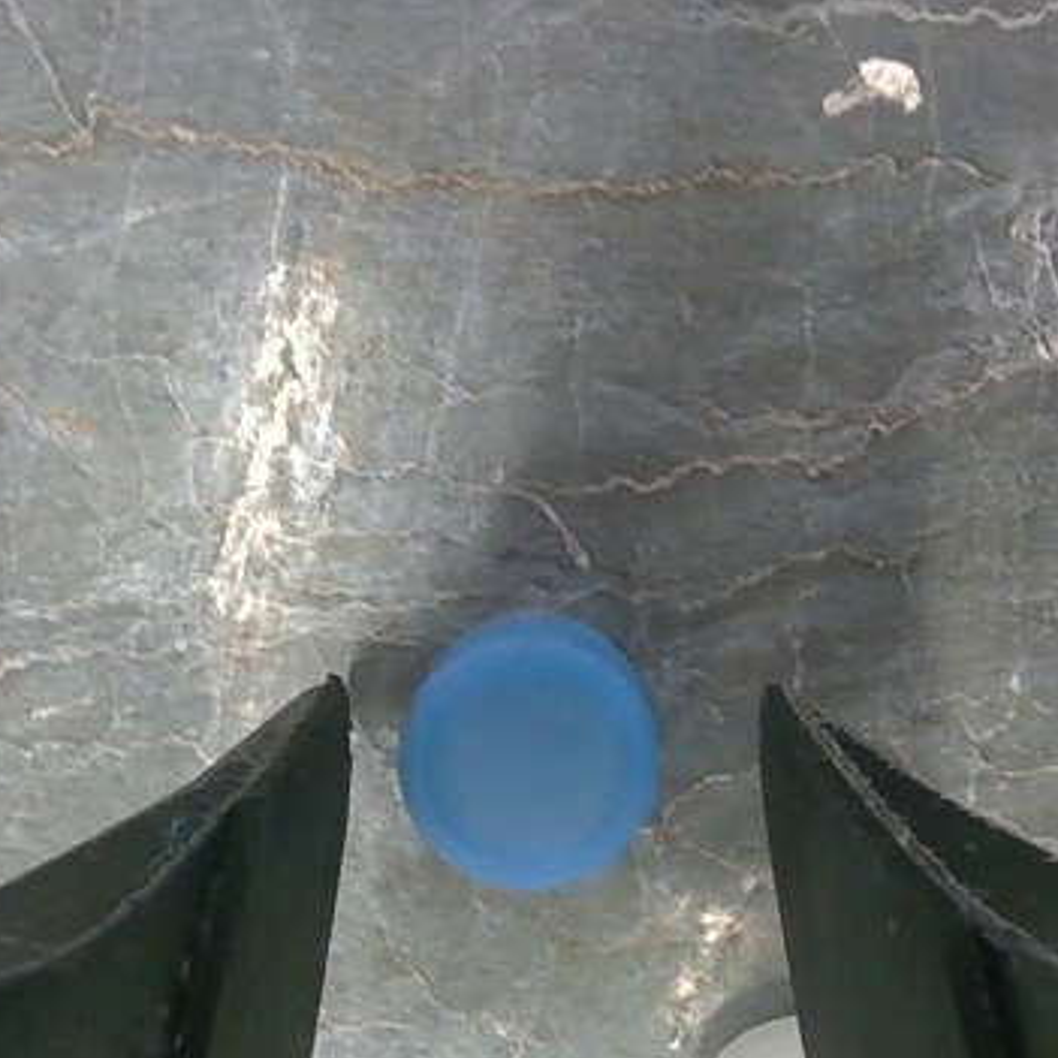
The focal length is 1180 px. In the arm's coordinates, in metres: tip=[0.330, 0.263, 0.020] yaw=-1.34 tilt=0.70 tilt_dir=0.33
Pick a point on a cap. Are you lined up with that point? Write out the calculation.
Cap: at (529, 761)
Going straight down, the gripper lands at: (557, 718)
Offset right in the image ≈ -0.002 m
Offset up in the image ≈ -0.001 m
Image right, in the arm's axes = (cos(yaw), sin(yaw)) = (cos(-1.34), sin(-1.34)) = (0.229, -0.973)
Image up, in the arm's axes = (-sin(yaw), cos(yaw)) = (0.973, 0.229)
Move = offset right × image right + offset up × image up = -0.002 × (0.229, -0.973) + (-0.001) × (0.973, 0.229) = (-0.001, 0.002) m
Target = tip + move = (0.330, 0.263) + (-0.001, 0.002) = (0.329, 0.265) m
Length of the move = √((-0.001)² + 0.002²) = 0.002 m
Lined up (within 0.02 m)? 0.002 < 0.02, so yes
